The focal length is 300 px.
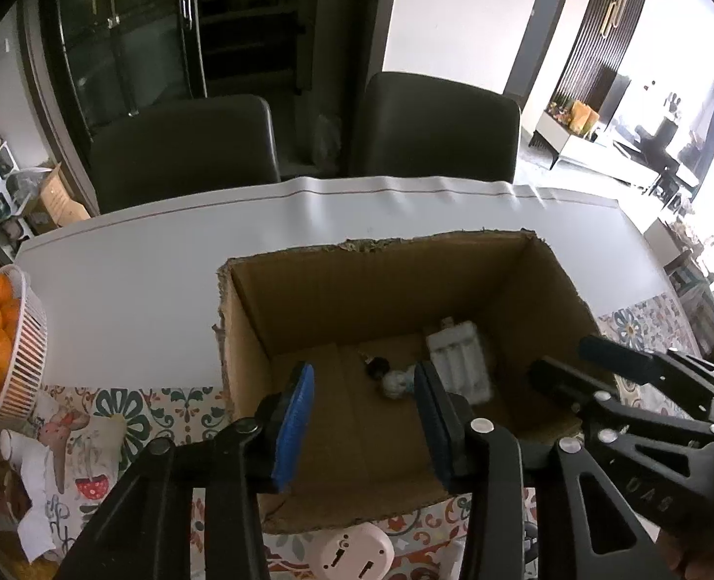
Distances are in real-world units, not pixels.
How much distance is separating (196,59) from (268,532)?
138.0 centimetres

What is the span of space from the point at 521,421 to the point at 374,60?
3.979 ft

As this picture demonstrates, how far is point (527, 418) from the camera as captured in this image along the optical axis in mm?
235

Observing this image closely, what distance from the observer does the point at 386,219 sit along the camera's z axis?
406 millimetres

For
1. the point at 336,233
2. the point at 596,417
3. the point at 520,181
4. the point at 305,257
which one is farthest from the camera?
the point at 520,181

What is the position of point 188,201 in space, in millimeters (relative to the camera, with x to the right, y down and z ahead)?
(-256, -135, 395)

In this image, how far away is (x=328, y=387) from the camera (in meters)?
0.268

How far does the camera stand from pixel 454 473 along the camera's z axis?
0.206ft

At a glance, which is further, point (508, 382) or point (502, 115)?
point (502, 115)

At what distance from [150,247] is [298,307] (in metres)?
0.287

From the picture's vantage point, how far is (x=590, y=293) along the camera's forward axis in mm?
377

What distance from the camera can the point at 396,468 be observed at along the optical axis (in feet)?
0.777

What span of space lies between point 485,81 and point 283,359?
1414 mm

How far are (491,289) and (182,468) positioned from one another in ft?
0.873

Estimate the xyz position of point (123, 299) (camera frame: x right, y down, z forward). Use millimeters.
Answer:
(-296, 12, 300)

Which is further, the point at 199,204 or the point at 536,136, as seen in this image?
the point at 536,136

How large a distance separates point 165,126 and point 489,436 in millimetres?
544

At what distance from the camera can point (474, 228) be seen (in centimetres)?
41.8

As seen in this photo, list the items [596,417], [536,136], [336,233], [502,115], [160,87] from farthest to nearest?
[536,136] → [160,87] → [502,115] → [336,233] → [596,417]

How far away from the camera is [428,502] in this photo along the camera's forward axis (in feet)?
0.350

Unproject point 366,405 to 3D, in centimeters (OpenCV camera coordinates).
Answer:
(0.9, 10.7, 26.6)

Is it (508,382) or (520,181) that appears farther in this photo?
(520,181)

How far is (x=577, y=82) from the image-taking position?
5.151 feet
